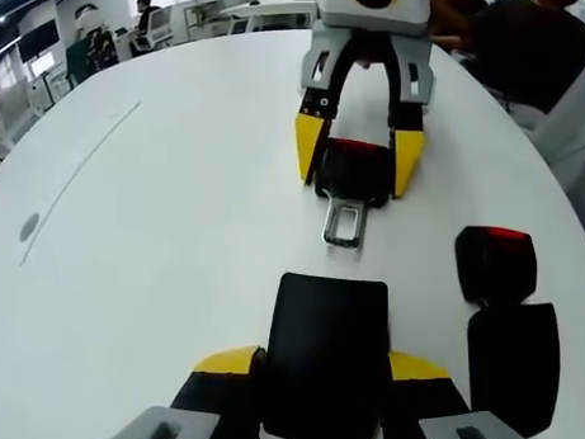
Comparing point (325, 275) and point (259, 58), the more distant object is point (259, 58).
Point (175, 26) appears at a camera distance of 306.7 cm.
The image puts point (160, 362) at a depth of 12.4 cm.
Along the camera's viewing axis, point (98, 217) is 19.9 cm out.
Seen from the camera, point (367, 31) lies at a depth of 16.6 cm.
The distance from the camera to point (236, 258) comes out to 16.4 cm.
The distance from point (160, 362) to point (236, 258) is 8.0 cm.
The vector from point (175, 26) to point (367, 31) has a length of 447.6 cm.
